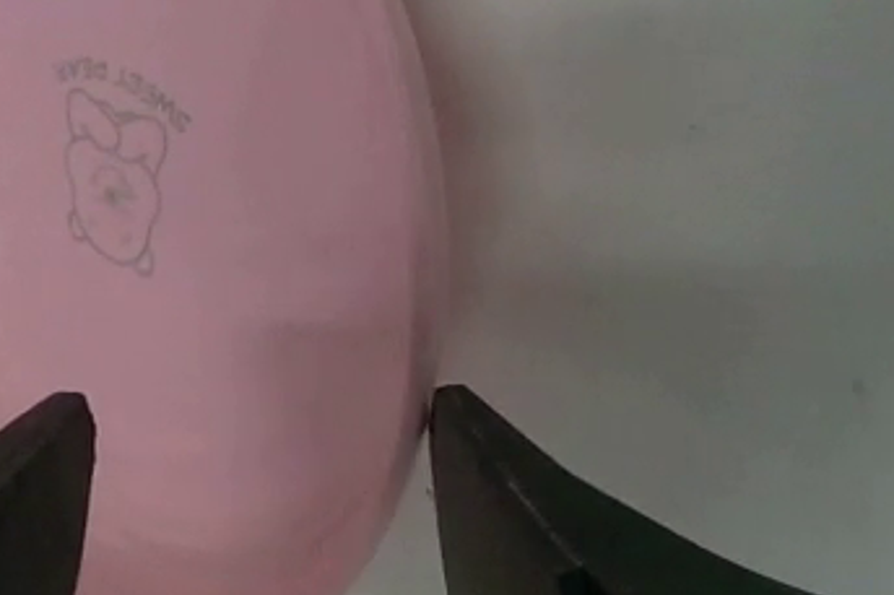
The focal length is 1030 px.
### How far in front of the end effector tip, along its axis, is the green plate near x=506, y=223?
There isn't a green plate in this view.

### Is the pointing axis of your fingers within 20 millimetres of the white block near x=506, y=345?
I don't see a white block.

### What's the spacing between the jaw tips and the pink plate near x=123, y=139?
85 millimetres

